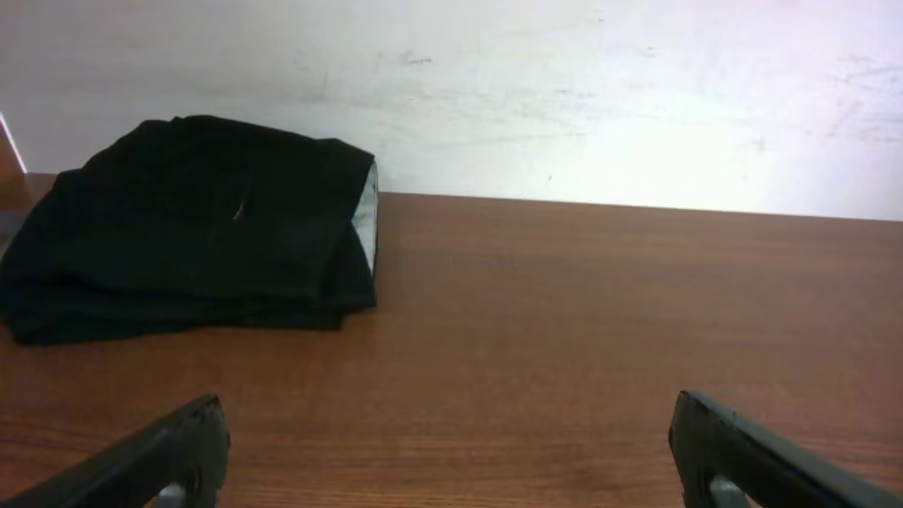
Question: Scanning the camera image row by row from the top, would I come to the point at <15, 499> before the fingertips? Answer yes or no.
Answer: No

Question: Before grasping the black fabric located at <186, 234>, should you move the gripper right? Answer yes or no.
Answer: No

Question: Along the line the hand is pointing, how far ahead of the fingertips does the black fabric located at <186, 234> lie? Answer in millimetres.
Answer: 286 mm

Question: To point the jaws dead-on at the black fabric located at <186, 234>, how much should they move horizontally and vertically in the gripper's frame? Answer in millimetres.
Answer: Left by 229 mm, down by 84 mm

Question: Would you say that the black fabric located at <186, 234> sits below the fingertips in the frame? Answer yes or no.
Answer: No

